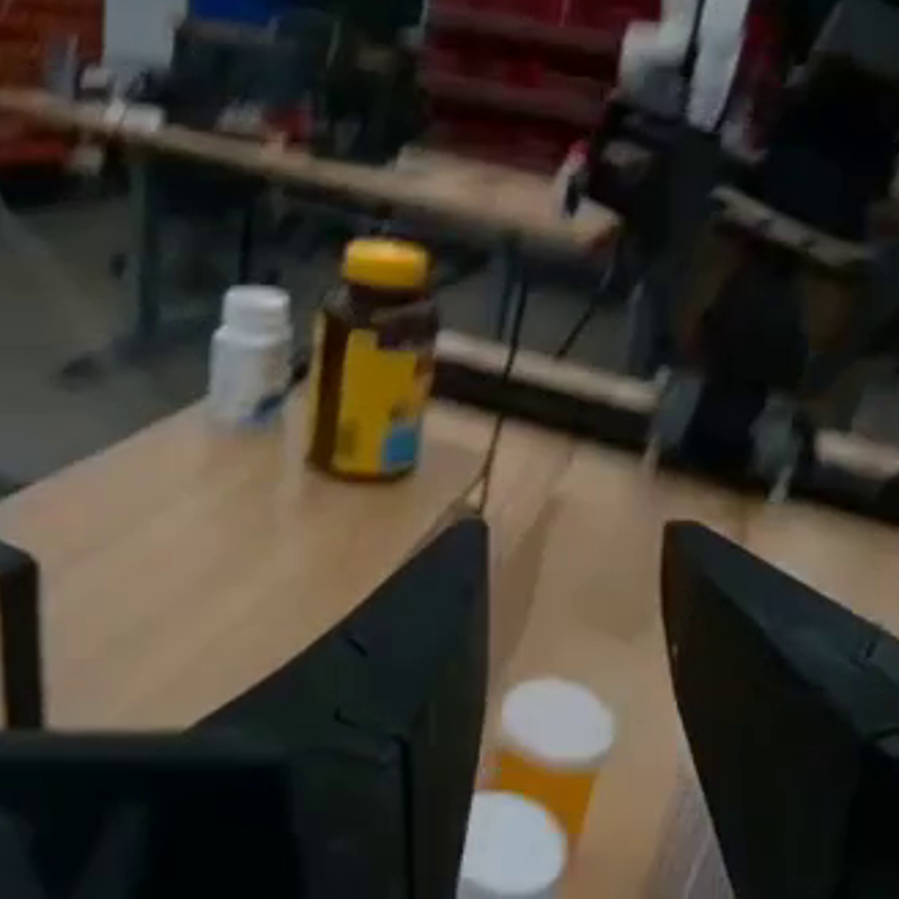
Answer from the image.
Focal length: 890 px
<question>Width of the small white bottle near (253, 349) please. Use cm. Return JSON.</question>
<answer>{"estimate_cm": 5.3}</answer>
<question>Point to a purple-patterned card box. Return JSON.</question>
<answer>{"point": null}</answer>
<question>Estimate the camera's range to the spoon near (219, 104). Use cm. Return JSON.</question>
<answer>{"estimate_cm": null}</answer>
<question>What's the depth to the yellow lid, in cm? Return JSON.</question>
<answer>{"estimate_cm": 50.9}</answer>
